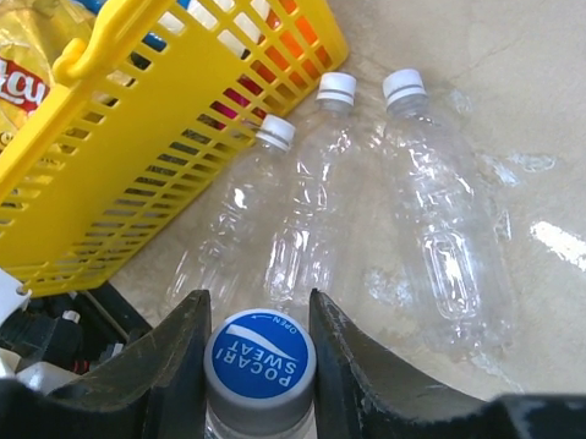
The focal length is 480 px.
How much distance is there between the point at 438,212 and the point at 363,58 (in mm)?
156

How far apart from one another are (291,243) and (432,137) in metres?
0.15

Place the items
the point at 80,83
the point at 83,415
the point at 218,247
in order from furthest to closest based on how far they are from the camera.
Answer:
the point at 218,247, the point at 80,83, the point at 83,415

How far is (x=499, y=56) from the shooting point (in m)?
0.39

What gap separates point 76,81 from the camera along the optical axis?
0.847ft

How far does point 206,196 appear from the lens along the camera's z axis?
0.49 metres

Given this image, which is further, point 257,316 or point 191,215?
point 191,215

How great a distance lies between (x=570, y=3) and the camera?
37.5 cm

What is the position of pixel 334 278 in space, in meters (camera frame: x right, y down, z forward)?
(0.036, 0.052, 0.428)

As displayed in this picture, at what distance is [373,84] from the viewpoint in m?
0.44

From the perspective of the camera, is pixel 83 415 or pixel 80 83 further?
pixel 80 83

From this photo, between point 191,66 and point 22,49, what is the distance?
12.9 centimetres

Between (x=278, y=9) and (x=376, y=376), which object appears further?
(x=278, y=9)

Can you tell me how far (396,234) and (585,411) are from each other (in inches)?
15.01

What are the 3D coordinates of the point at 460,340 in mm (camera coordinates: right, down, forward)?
(130, 94, 376)

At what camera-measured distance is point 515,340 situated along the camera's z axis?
0.36m

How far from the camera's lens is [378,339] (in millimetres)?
403

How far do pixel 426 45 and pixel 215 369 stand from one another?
14.92 inches

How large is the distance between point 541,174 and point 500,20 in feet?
0.42

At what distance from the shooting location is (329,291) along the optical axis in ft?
1.40

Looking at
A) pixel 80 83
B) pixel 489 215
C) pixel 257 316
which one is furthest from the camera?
pixel 489 215

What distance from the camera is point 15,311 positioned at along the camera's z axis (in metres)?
0.14

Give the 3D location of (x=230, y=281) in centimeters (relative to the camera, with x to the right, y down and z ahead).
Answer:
(-6.2, 6.2, 47.3)
